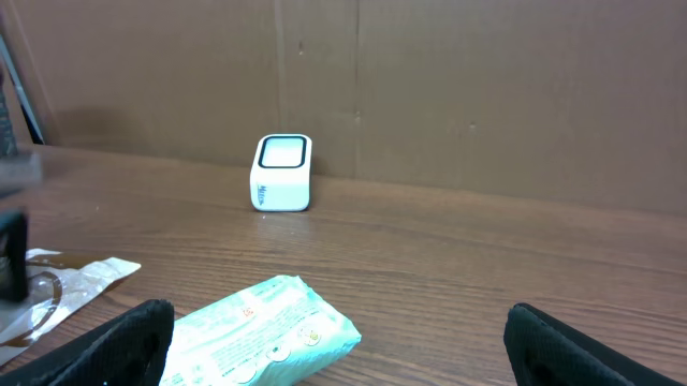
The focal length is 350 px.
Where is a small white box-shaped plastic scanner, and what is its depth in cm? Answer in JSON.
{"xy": [280, 172], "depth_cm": 52.2}
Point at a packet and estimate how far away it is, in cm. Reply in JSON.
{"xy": [268, 336], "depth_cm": 18.8}
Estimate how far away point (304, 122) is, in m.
0.648
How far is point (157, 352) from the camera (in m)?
0.088
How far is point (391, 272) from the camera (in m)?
0.402
